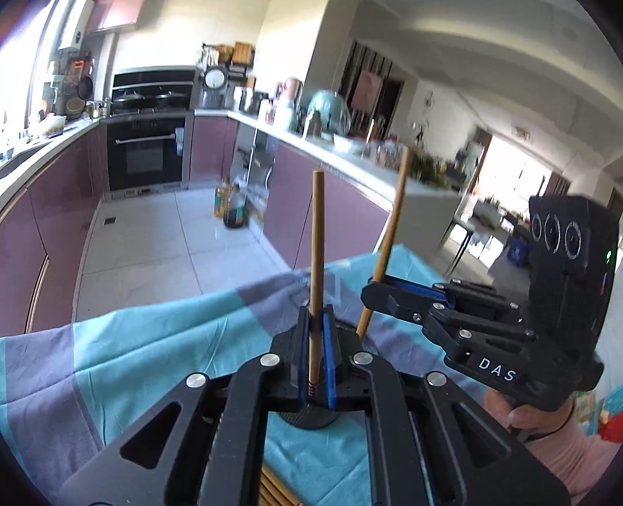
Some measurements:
* **depth excess of the surface at x=401, y=99 over the surface at x=229, y=203:** 1.9 m
* **the surface at x=249, y=190 depth:** 1.7 m
* **distance camera to the surface at x=369, y=332:** 0.3 m
* **estimated 3D distance, the surface at x=195, y=197 to the surface at x=497, y=185:** 5.9 m
* **range to the surface at x=195, y=197:** 2.0 m
* **closest to lens, the surface at x=497, y=185 or the surface at x=169, y=140:** the surface at x=169, y=140
